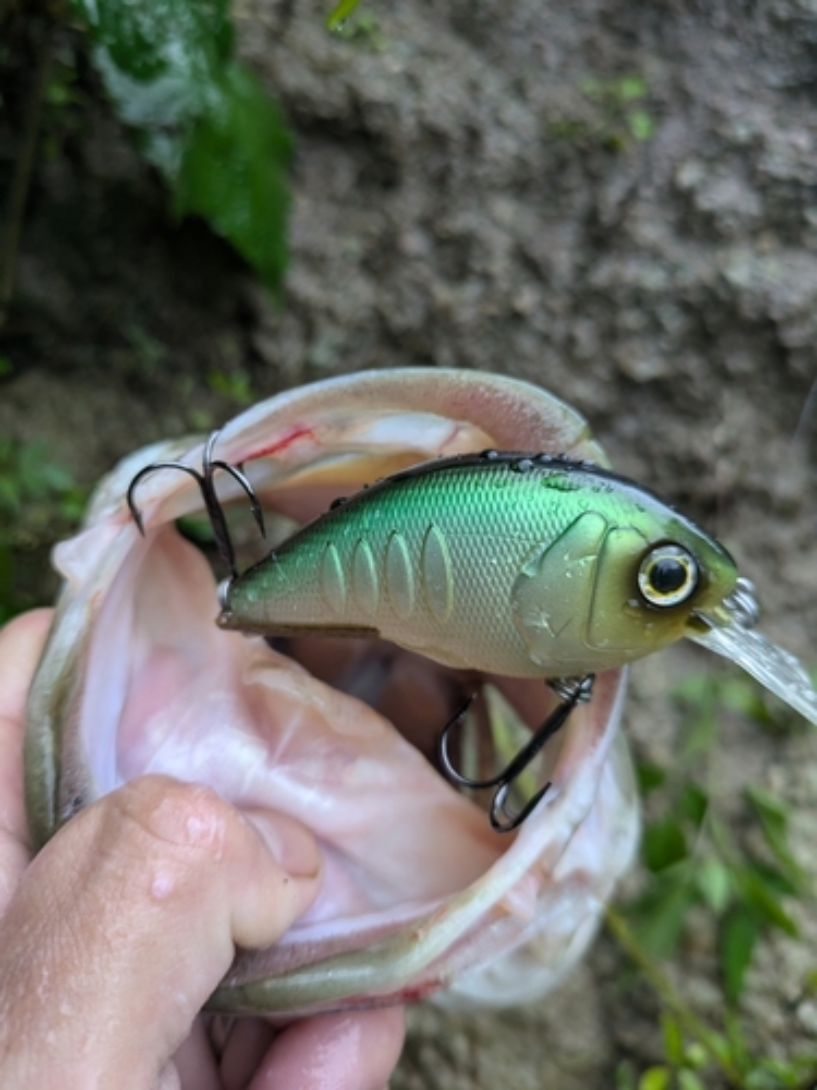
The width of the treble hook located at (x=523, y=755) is 1.5 cm.
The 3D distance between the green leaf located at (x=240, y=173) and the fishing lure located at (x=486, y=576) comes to 16.6 cm.
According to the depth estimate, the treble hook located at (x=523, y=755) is 18.7 cm from the camera.
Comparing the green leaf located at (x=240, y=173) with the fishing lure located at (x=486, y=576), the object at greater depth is the green leaf.
